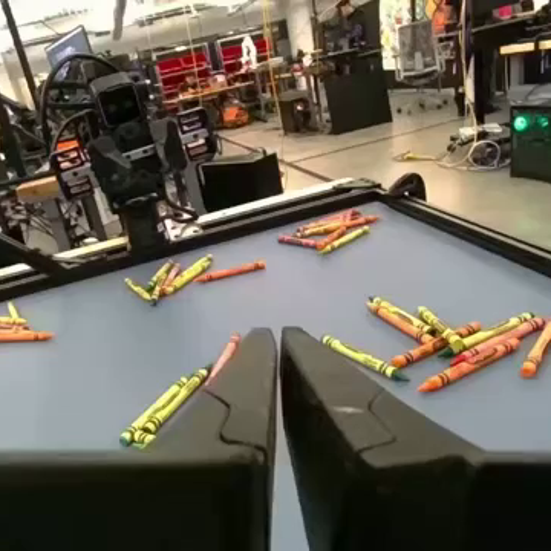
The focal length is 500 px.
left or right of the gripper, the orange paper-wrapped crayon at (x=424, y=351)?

right

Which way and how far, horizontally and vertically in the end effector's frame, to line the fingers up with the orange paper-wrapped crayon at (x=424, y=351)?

right: 14.0 centimetres, then down: 13.6 centimetres

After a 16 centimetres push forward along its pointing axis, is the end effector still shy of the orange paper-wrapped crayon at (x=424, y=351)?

yep

